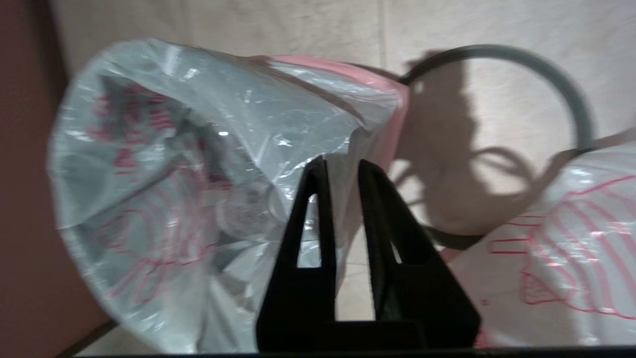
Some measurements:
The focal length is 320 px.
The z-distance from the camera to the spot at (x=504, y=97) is 389 millimetres.
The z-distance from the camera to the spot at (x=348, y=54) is 445 millimetres.
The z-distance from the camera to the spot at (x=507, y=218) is 414 millimetres.
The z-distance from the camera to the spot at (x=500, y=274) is 350 millimetres.
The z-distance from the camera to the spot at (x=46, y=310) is 586 millimetres.
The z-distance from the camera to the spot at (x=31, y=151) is 570 millimetres.
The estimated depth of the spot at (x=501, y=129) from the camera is 400 millimetres.
